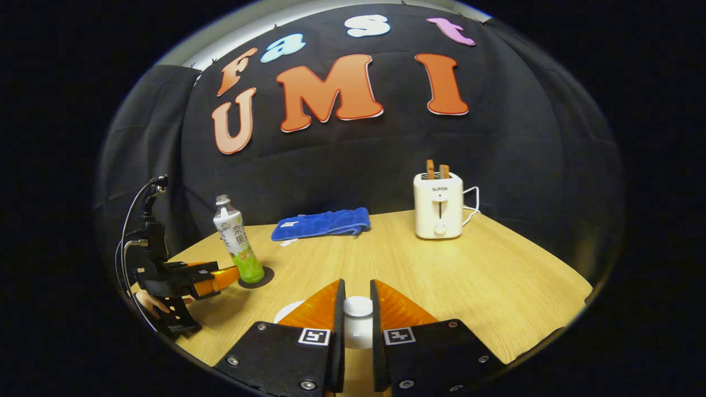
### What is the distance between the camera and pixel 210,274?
Approximately 18.5 cm

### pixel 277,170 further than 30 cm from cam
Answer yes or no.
Yes

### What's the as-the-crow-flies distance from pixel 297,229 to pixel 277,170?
Approximately 27.3 cm

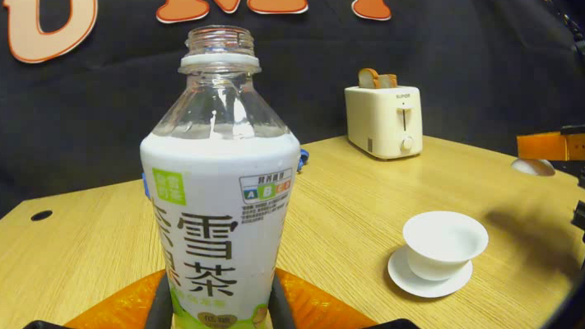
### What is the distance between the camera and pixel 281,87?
Approximately 62.4 cm

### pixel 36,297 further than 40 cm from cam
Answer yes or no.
No

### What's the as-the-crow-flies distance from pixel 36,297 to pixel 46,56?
Approximately 57.7 cm

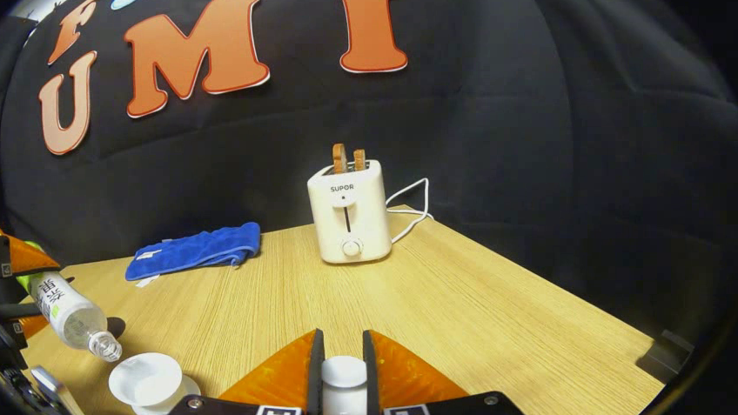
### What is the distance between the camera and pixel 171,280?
Approximately 43.3 cm

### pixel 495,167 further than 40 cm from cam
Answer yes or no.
Yes

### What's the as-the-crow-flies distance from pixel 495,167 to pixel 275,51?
Approximately 58.4 cm

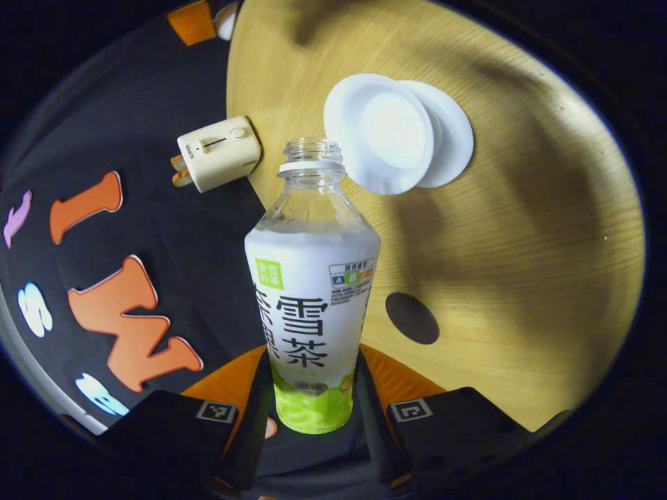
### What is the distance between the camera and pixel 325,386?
Approximately 9.6 cm

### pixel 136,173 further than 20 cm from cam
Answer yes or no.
Yes

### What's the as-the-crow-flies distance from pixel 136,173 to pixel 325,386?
Approximately 60.6 cm

